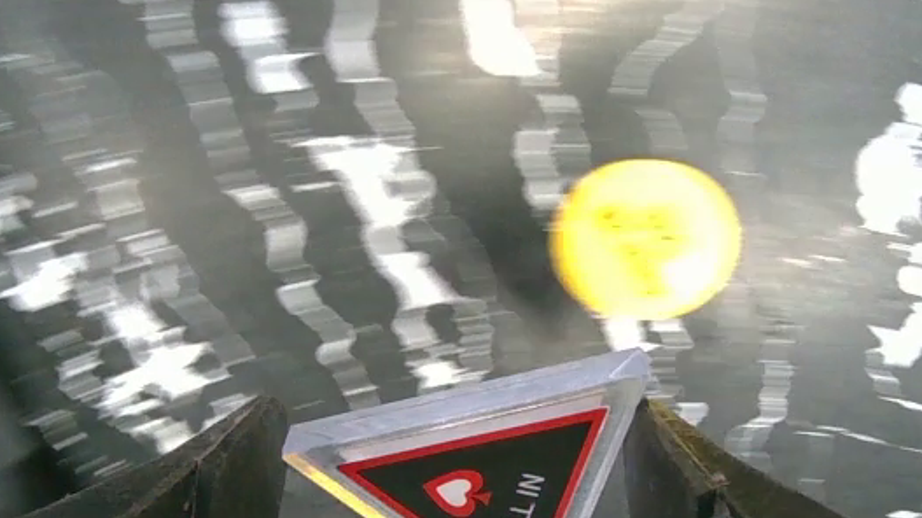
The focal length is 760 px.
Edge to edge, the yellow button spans 5.8 cm.
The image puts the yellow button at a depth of 23.3 cm.
